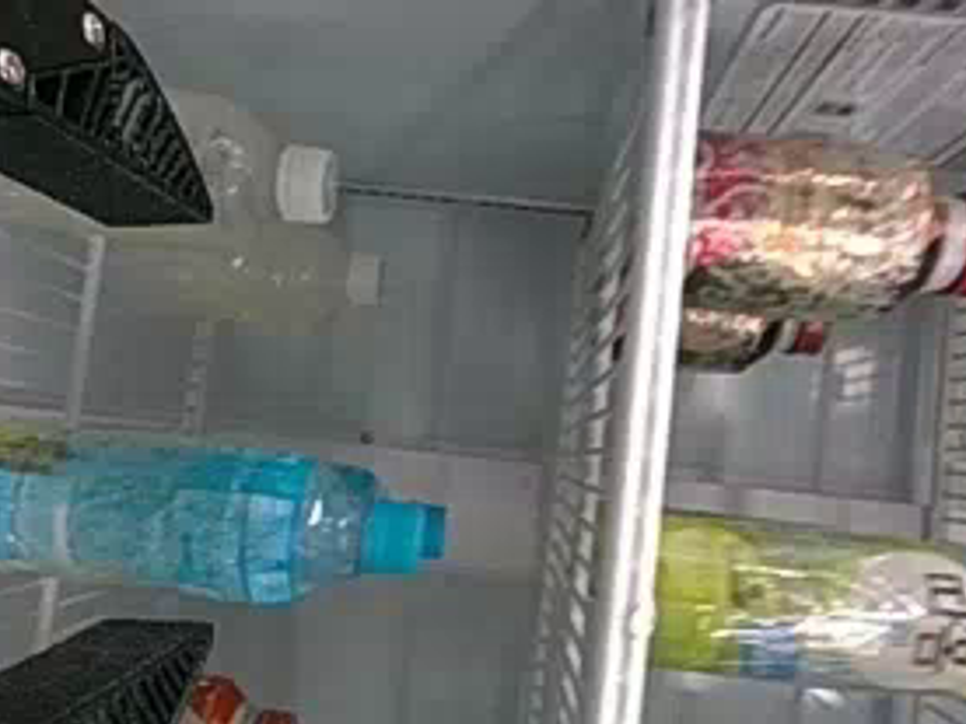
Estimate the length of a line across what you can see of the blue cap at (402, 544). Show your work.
True size ≈ 2.7 cm
Edges: (402, 505), (402, 571)
Size in the image = 571 - 505 = 66 px
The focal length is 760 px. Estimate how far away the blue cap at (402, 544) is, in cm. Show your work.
Depth = focal length · true size / size in the image = 760 · 2.7 / 66 = 31.1 cm
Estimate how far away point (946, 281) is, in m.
0.279
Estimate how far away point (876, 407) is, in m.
0.587
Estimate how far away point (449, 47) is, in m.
0.353
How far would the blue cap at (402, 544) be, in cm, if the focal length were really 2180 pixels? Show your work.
Depth = focal length · true size / size in the image = 2180 · 2.7 / 66 = 89.2 cm
